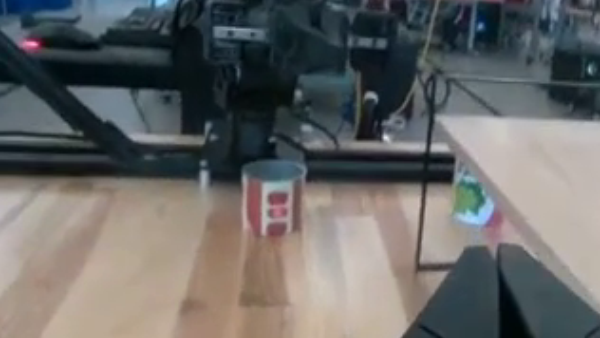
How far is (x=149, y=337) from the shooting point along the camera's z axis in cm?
47.0

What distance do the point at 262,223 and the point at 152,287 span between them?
13.4 cm

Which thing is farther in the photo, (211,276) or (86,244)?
(86,244)

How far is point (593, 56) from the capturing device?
4.30 meters

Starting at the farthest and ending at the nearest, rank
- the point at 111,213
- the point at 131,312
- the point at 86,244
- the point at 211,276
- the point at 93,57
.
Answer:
the point at 93,57, the point at 111,213, the point at 86,244, the point at 211,276, the point at 131,312

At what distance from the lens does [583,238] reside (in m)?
0.29

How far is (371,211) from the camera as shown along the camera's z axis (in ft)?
2.27

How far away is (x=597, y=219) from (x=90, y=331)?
0.36 metres

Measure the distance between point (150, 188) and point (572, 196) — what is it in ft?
1.71

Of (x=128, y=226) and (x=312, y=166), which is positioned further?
(x=312, y=166)

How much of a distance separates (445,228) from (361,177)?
0.549 feet

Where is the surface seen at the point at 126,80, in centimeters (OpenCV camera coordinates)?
(-31.2, -16.3, 122.4)

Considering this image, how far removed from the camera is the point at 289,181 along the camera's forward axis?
2.036 ft

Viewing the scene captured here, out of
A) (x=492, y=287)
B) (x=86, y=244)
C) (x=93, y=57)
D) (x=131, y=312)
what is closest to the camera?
(x=492, y=287)

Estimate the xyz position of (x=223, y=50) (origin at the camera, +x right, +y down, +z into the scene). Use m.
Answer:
(-0.068, -0.111, 0.602)

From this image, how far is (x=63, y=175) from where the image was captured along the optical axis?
2.573 ft

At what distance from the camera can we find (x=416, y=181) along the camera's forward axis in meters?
0.79

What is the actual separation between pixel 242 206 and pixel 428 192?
227 mm

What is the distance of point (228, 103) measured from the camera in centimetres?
75.8

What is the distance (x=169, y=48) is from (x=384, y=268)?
0.83 metres

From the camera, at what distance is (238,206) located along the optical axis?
0.70 meters

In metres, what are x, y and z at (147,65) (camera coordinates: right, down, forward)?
(-0.274, -0.192, 1.220)

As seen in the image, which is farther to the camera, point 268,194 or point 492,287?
point 268,194
